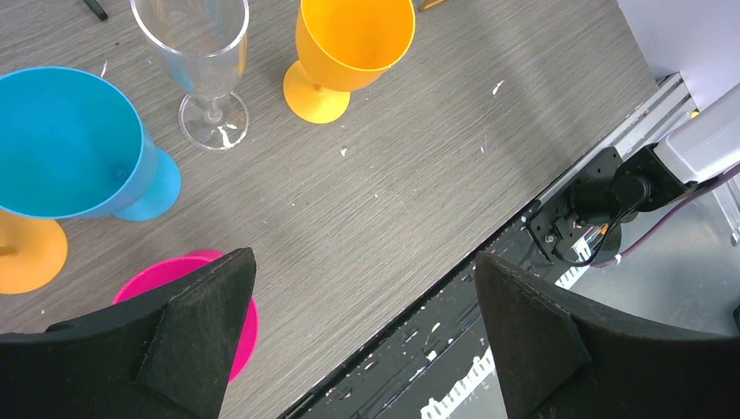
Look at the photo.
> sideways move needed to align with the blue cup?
left by 21.3 centimeters
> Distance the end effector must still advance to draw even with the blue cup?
12.7 centimeters
